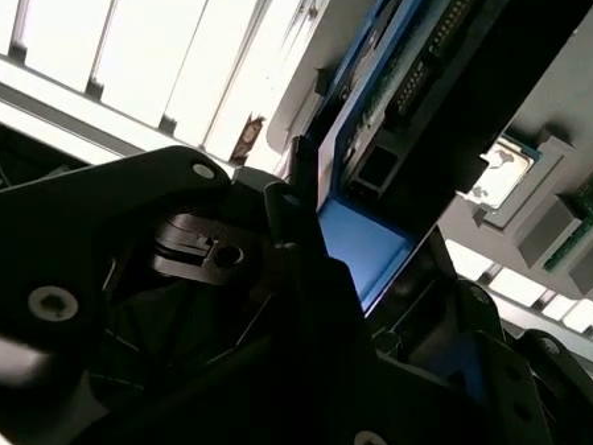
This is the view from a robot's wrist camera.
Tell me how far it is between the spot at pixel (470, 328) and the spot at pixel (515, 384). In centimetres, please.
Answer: 2.2cm.
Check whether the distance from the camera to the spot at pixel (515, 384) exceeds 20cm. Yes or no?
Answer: No.
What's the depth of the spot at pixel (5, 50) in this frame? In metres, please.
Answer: 0.262m.
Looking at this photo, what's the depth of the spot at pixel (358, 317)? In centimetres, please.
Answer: 8.7cm.
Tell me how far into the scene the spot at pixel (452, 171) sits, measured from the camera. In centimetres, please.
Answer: 10.9cm.
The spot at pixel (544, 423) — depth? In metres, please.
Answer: 0.082m.
